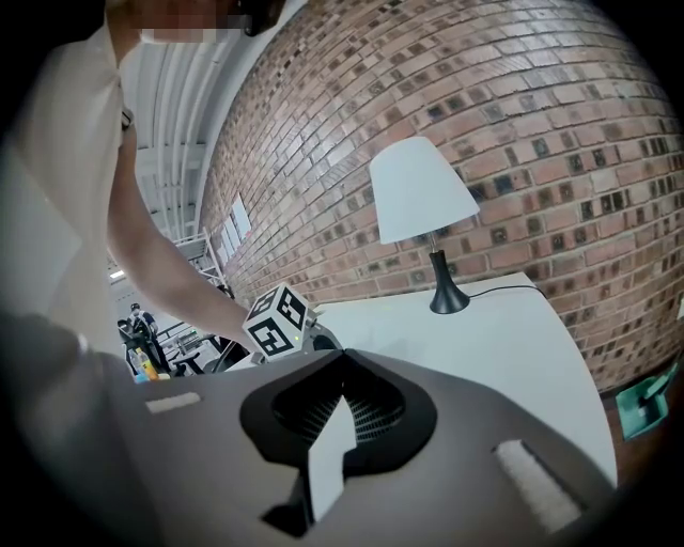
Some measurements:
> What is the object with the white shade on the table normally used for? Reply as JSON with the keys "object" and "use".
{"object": "table lamp", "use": "lighting up a room or work area"}
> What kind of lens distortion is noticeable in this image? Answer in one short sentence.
The image has strong fisheye distortion, with straight lines bowed into curves and dark corners.
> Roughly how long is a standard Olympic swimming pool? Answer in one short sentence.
A standard Olympic swimming pool is 50 metres long.
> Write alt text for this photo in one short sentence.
Wide-angle gripper view of a white table by a brick wall, with a table lamp and a person's arm near a cube with black-and-white markers.
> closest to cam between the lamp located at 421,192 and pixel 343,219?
Measured from the camera, the closer of the lamp located at 421,192 and pixel 343,219 is the lamp located at 421,192.
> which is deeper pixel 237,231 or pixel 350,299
Of pixel 237,231 and pixel 350,299, the camera is farther from pixel 237,231.
